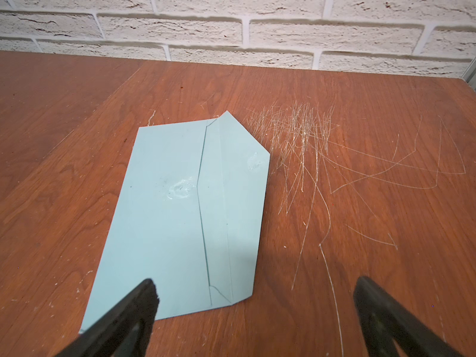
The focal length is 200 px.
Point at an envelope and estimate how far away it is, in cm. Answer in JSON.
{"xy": [182, 238], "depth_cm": 18.3}
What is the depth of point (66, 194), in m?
0.22
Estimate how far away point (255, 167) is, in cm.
20.5
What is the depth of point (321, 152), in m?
0.25
